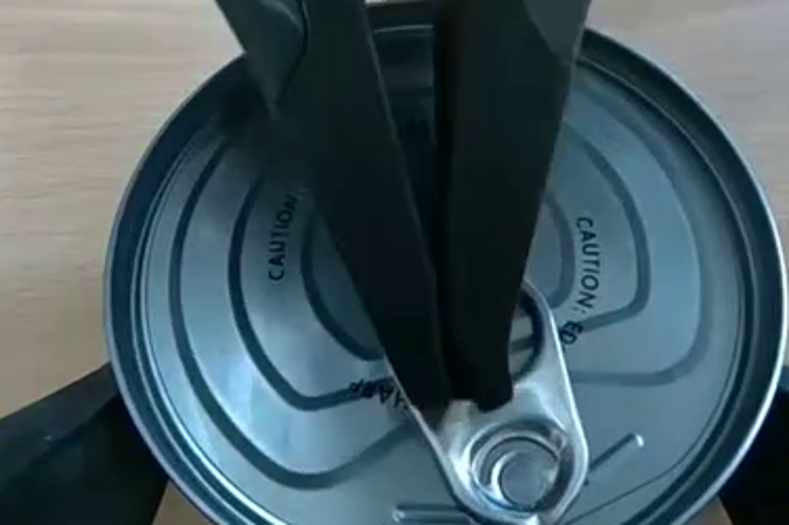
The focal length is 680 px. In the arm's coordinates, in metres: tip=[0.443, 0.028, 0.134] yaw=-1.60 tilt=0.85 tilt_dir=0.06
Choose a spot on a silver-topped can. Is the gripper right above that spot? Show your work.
Silver-topped can: pixel (324, 343)
Where the gripper would land: (450, 380)
Error right in the image ≈ -0.017 m
Error up in the image ≈ -0.001 m
Image right, in the arm's axes = (cos(yaw), sin(yaw)) = (cos(-1.60), sin(-1.60)) = (-0.029, -1.000)
Image up, in the arm's axes = (-sin(yaw), cos(yaw)) = (1.000, -0.029)
Move = error right × image right + error up × image up = -0.017 × (-0.029, -1.000) + (-0.001) × (1.000, -0.029) = (-0.001, 0.017) m
New position = tip + move = (0.443, 0.028) + (-0.001, 0.017) = (0.442, 0.045) m
Distance to move = √((-0.001)² + 0.017²) = 0.017 m
Lined up (within 0.02 m)? 0.017 < 0.02, so yes
